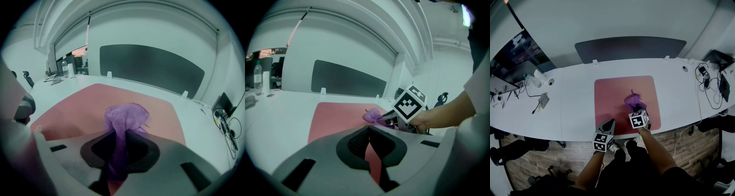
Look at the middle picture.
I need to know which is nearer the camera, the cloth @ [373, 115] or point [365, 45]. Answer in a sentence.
Of the cloth @ [373, 115] and point [365, 45], the shallower in depth is the cloth @ [373, 115].
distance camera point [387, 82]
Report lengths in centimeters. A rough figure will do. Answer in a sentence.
The estimated depth of point [387, 82] from the camera is 118 cm.
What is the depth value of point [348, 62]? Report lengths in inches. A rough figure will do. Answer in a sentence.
Along the camera's viewing axis, point [348, 62] is 25 in out.
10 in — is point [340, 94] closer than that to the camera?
No.
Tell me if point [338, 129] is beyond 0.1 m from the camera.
Yes.
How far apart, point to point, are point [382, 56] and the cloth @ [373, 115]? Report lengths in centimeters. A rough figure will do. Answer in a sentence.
Point [382, 56] and the cloth @ [373, 115] are 106 cm apart.
